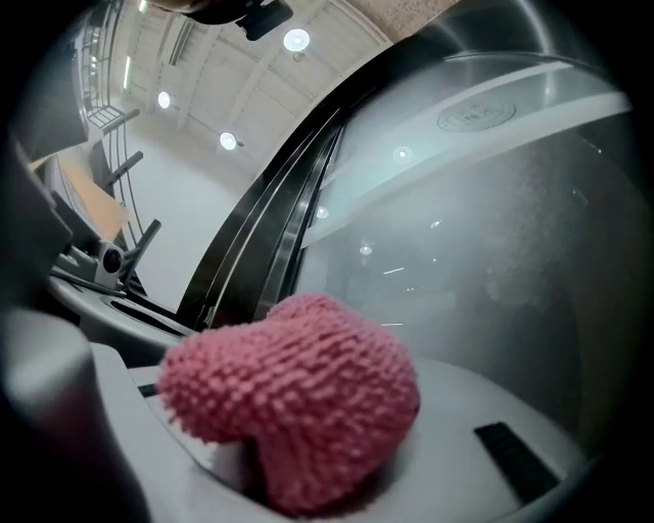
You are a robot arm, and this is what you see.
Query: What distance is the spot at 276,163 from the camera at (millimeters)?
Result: 1364 millimeters
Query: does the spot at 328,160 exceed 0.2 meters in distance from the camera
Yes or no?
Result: yes
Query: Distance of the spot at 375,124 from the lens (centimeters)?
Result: 36 centimeters
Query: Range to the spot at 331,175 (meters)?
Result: 0.37 meters
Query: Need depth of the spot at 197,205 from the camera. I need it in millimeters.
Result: 3294 millimeters
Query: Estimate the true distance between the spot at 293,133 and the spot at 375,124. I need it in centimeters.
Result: 110 centimeters
